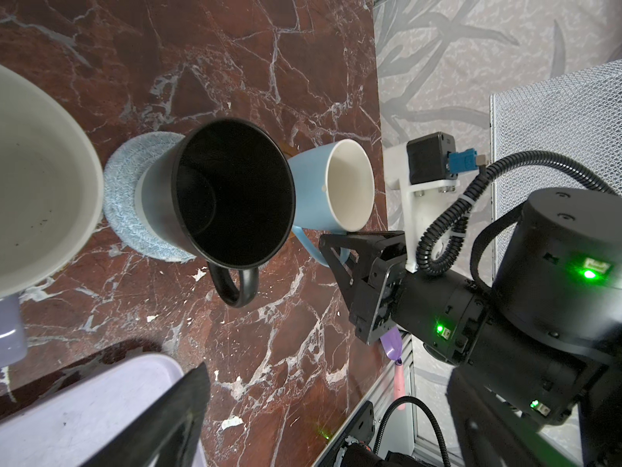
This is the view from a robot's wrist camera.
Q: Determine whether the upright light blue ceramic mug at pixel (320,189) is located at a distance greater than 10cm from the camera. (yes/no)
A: yes
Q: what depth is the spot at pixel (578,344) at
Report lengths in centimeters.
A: 11.8cm
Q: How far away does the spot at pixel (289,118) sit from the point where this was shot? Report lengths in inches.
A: 13.4in
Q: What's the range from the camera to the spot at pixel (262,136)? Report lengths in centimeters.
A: 18.3cm
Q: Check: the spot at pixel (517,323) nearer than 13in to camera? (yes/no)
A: yes
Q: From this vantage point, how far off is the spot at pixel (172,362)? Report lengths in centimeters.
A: 23.0cm
